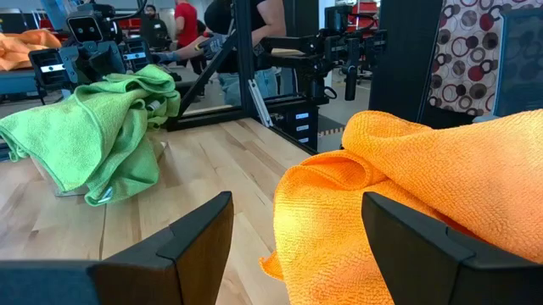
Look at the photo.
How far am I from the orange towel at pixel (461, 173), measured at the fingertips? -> About 9.7 cm from the orange towel at pixel (461, 173).
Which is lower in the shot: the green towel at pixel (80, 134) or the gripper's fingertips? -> In the shot, the gripper's fingertips appear lower than the green towel at pixel (80, 134).
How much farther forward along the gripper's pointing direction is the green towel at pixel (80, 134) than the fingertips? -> Estimated 25.5 cm.
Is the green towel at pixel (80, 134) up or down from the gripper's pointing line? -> In the end effector's frame, pointing straight at the green towel at pixel (80, 134) requires the gripper to move down.
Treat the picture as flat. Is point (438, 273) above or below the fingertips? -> Point (438, 273) appears below the fingertips in the picture.
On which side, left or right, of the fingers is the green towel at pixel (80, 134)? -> Left, judging by the image.
